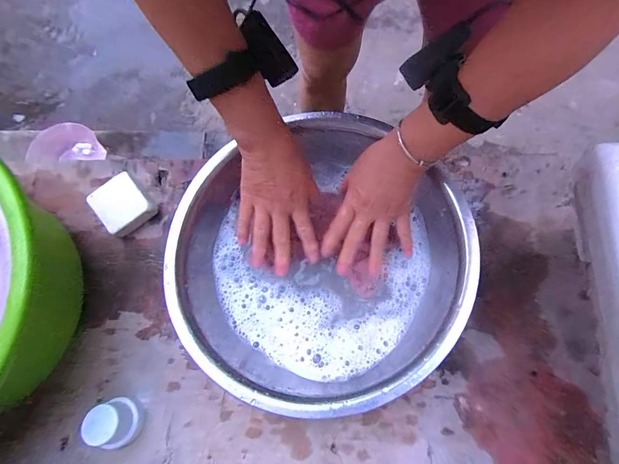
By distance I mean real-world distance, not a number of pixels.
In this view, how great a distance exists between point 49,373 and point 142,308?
135 mm

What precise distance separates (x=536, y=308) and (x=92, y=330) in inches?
25.16

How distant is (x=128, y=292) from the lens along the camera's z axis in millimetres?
551

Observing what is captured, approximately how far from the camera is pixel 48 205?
60.1 cm

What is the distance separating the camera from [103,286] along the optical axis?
557mm

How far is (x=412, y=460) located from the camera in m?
0.413

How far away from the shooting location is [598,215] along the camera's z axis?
271 mm

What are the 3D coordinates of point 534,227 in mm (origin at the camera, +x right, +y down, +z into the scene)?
(345, -7, 508)

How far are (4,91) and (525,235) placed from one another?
71.02 inches

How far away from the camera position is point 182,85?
130.4 cm

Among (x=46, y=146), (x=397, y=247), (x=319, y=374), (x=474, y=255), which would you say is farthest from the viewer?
(x=46, y=146)

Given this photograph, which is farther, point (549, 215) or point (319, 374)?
point (549, 215)

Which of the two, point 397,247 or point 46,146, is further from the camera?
point 46,146

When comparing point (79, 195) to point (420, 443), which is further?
point (79, 195)

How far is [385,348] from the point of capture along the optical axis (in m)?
0.441

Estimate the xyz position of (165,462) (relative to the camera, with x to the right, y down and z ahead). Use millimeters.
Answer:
(-178, 288, 456)

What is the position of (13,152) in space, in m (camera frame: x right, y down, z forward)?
(-0.548, -0.148, 0.706)

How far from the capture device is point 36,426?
0.489 m

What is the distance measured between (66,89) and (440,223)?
1489mm

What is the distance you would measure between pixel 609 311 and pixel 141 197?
583 mm

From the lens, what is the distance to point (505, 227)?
506 millimetres

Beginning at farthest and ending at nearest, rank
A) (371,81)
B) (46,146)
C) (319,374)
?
(371,81)
(46,146)
(319,374)

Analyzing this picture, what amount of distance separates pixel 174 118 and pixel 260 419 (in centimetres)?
106.3
